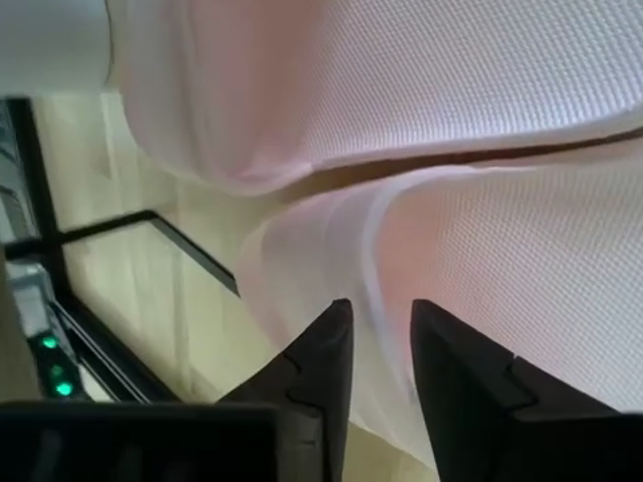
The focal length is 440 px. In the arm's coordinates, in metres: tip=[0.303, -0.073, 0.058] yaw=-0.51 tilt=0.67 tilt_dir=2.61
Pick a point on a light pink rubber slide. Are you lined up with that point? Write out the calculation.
Light pink rubber slide: pixel (582, 248)
Spot straight below the gripper: (453, 263)
Offset right in the image: about 0.037 m
Offset up in the image: about 0.012 m
Image right, in the arm's axes = (cos(yaw), sin(yaw)) = (cos(-0.51), sin(-0.51)) = (0.873, -0.488)
Image up, in the arm's axes = (-sin(yaw), cos(yaw)) = (0.488, 0.873)
Move = offset right * image right + offset up * image up = 0.037 * (0.873, -0.488) + 0.012 * (0.488, 0.873) = (0.038, -0.008) m
Goal = tip + move = (0.303, -0.073) + (0.038, -0.008) = (0.341, -0.081) m
Length of the move = sqrt(0.038^2 + (-0.008)^2) = 0.039 m
Lined up (within 0.02 m)? 0.039 >= 0.02, so no
